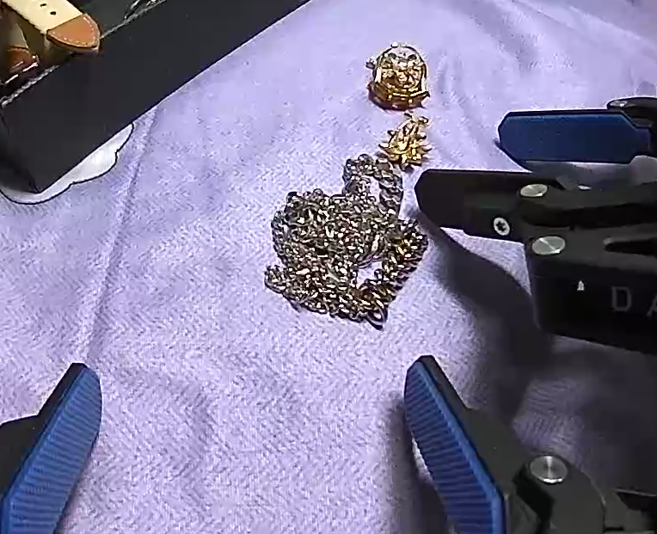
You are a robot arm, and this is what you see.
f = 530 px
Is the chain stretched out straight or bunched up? The chain is bunched up in a tangled heap.
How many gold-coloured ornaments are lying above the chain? There are two gold-coloured ornaments above the chain.
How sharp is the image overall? Slightly soft and grainy
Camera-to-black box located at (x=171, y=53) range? approximately 18.3 centimeters
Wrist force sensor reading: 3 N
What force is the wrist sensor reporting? The wrist sensor is reporting a force of 3 N.
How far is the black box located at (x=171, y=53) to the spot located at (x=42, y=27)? approximately 5.8 centimeters
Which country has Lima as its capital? Peru
